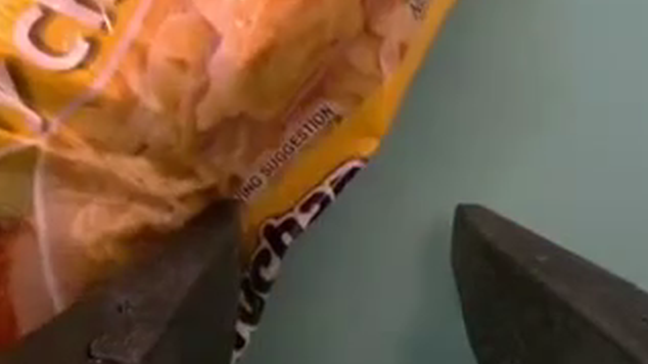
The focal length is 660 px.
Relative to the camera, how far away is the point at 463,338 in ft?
0.36

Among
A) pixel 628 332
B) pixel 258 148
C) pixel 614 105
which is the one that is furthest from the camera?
pixel 614 105

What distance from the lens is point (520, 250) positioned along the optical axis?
0.09 metres

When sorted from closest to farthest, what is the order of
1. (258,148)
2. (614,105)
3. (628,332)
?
(628,332)
(258,148)
(614,105)

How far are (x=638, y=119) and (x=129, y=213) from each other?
84mm

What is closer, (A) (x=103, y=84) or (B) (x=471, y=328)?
(A) (x=103, y=84)

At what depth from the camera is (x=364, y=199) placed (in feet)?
0.36

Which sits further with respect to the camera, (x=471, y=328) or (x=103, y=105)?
(x=471, y=328)

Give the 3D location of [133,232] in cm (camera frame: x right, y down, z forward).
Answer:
(-2.5, 0.6, 8.6)

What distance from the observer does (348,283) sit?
108 millimetres

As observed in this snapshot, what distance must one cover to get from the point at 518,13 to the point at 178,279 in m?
0.08

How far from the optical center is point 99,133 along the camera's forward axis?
0.266 feet

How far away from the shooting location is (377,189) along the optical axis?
109 mm

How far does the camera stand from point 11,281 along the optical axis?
81mm

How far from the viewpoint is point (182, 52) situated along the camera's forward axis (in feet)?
0.27

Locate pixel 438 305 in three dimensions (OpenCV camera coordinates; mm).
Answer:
(18, 19, 109)

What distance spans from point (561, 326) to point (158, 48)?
0.06m

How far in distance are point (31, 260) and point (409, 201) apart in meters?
0.06

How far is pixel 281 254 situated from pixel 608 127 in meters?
0.06

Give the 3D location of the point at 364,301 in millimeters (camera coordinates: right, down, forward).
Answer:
(6, 19, 108)

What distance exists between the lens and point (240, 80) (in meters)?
0.09

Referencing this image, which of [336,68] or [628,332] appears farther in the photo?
[336,68]

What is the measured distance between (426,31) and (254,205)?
0.04m
